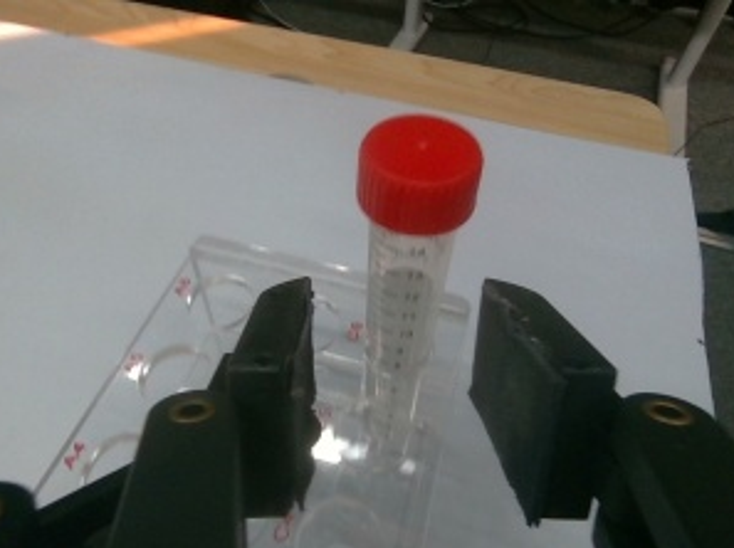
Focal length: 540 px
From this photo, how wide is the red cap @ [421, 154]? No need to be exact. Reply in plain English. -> 0.02 m or so.
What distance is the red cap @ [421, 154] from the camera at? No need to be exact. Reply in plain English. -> Roughly 0.09 m.
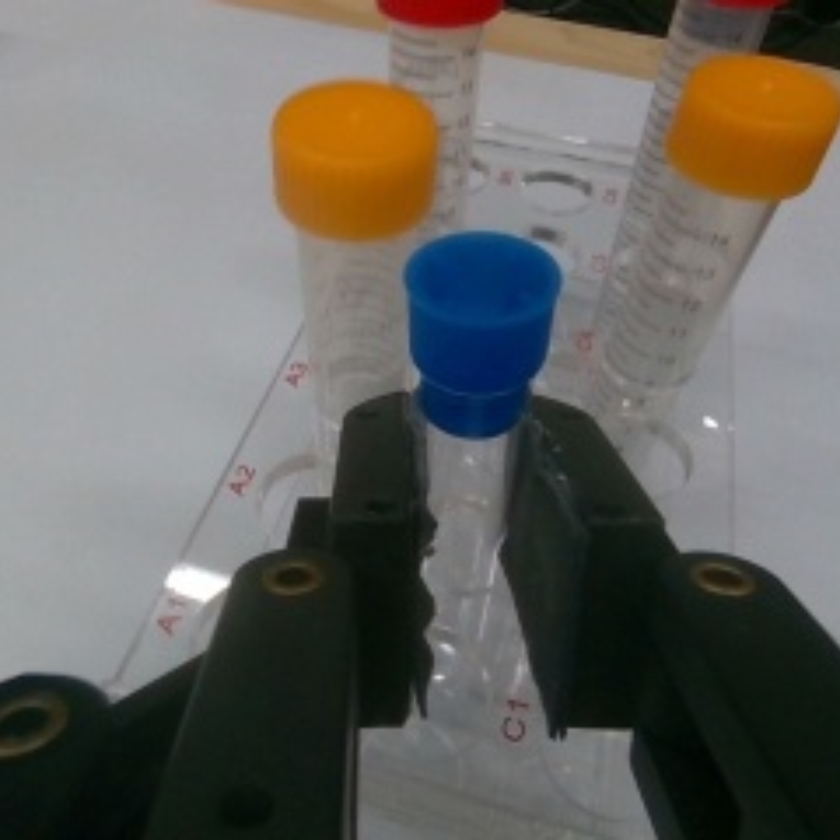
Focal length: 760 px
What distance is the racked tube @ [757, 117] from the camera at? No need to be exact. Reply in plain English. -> Roughly 0.10 m.
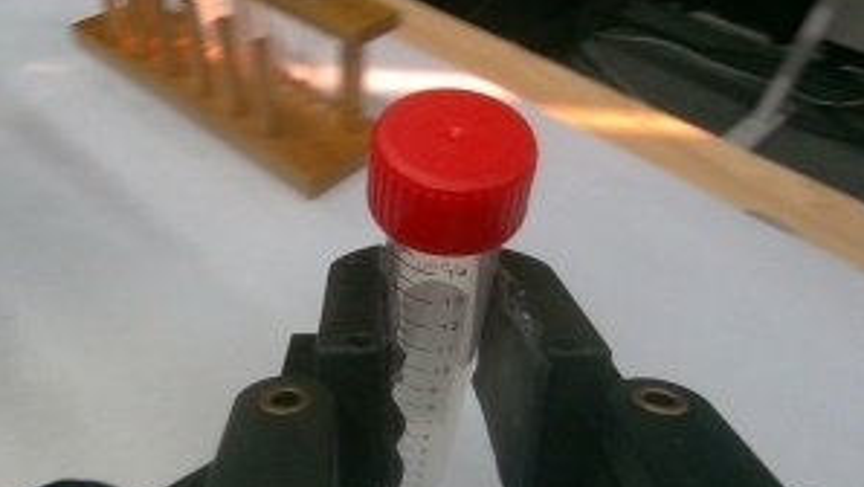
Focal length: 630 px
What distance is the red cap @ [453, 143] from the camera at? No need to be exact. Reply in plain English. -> Roughly 0.06 m.
